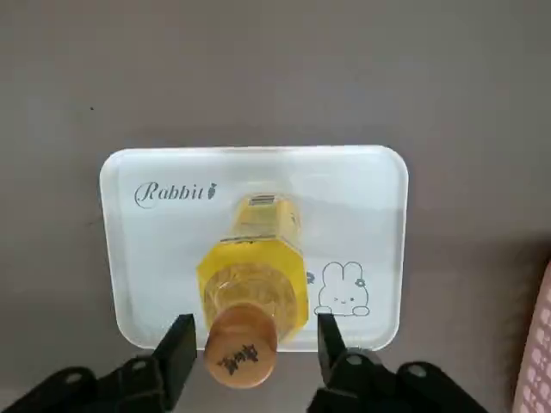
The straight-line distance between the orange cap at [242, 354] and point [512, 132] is 12.9 in.
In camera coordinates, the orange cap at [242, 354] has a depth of 5.2 in.
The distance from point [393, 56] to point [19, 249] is 17.2 in.
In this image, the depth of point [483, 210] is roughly 13.1 in.
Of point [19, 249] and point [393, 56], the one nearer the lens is point [393, 56].
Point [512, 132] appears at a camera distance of 12.4 in.
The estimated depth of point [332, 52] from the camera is 12.2 in.
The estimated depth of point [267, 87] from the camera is 12.5 in.
